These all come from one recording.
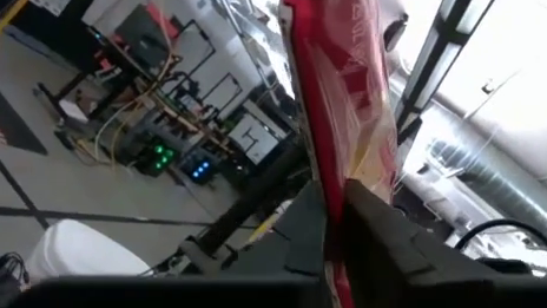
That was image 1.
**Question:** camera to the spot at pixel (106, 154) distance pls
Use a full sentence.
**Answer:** Looking through the camera, the spot at pixel (106, 154) is about 4.20 m away.

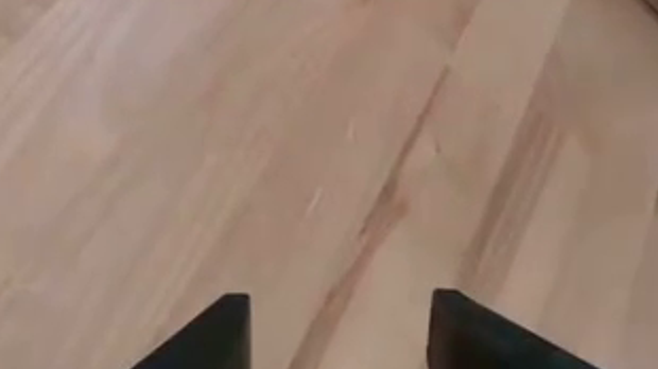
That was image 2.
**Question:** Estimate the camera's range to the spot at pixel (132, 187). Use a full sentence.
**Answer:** The photo places the spot at pixel (132, 187) at a depth of 0.23 m.

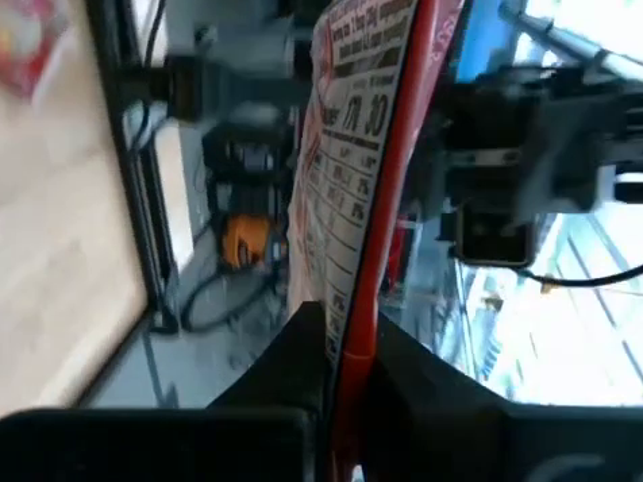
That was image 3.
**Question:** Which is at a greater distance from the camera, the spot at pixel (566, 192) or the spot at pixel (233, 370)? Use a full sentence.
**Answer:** Ranking the spot at pixel (566, 192) and the spot at pixel (233, 370) by depth, the farther comes out as the spot at pixel (233, 370).

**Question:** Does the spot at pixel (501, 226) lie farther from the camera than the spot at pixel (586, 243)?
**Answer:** no

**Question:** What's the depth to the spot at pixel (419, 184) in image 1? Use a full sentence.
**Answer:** Looking through the camera, the spot at pixel (419, 184) in image 1 is about 4.25 m away.

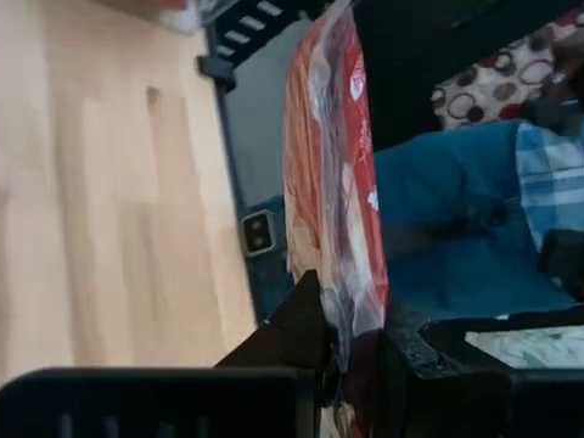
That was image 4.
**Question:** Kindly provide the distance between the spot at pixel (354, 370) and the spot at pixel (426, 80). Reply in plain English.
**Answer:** Straight-line distance, the spot at pixel (354, 370) to the spot at pixel (426, 80): 2.10 m.

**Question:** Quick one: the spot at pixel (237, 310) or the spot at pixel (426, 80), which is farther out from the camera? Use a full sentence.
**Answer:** Of the spot at pixel (426, 80) and the spot at pixel (237, 310), the more remote from the camera is the spot at pixel (426, 80).

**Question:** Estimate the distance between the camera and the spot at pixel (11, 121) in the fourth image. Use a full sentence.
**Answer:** The spot at pixel (11, 121) in the fourth image appears at a camera distance of 0.31 m.

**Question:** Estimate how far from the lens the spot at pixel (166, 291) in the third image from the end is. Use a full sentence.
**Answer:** Seen from the camera, the spot at pixel (166, 291) in the third image from the end lies at a depth of 0.22 m.

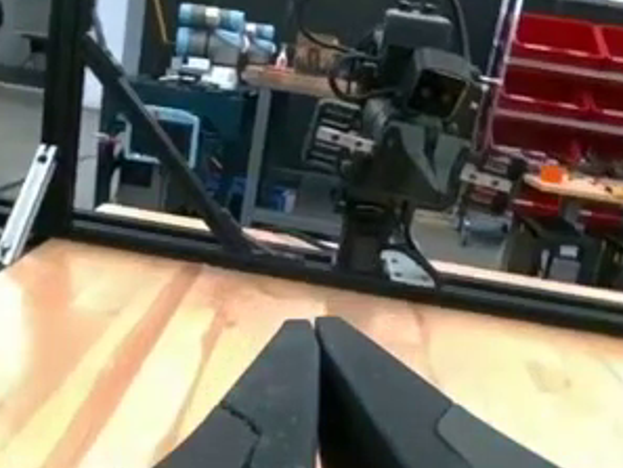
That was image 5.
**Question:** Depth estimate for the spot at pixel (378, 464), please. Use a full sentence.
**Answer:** As far as I can tell, the spot at pixel (378, 464) is 0.07 m from the camera.

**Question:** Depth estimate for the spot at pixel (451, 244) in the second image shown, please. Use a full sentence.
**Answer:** Seen from the camera, the spot at pixel (451, 244) in the second image shown lies at a depth of 0.29 m.

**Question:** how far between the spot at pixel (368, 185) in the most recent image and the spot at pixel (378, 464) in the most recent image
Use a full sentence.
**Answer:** Measured point to point, the spot at pixel (368, 185) in the most recent image and the spot at pixel (378, 464) in the most recent image are 0.51 m apart.

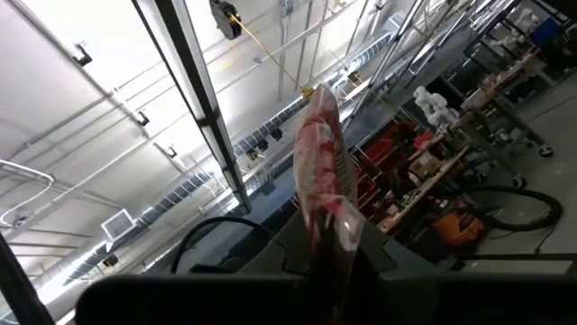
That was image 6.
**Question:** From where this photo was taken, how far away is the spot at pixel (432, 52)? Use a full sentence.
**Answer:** In this image, the depth of the spot at pixel (432, 52) is roughly 5.05 m.

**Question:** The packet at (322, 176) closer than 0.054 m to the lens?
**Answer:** no

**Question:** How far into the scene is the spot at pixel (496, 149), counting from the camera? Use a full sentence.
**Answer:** The spot at pixel (496, 149) lies at roughly 3.50 m from the camera.

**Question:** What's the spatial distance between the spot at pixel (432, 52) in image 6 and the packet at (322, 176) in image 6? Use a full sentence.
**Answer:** Taking depth into account, the spot at pixel (432, 52) in image 6 and the packet at (322, 176) in image 6 are 5.88 m apart.

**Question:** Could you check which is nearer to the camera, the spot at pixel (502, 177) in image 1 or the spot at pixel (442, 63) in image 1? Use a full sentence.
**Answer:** Of the spot at pixel (502, 177) in image 1 and the spot at pixel (442, 63) in image 1, the one in front from the camera's view is the spot at pixel (442, 63) in image 1.

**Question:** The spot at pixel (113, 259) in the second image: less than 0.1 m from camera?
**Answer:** no

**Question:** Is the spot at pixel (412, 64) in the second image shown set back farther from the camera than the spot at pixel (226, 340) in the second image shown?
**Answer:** yes

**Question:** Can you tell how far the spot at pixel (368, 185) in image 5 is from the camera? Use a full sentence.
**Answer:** In camera coordinates, the spot at pixel (368, 185) in image 5 has a depth of 0.57 m.

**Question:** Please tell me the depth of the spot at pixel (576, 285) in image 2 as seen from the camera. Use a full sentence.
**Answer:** The estimated depth of the spot at pixel (576, 285) in image 2 from the camera is 0.32 m.

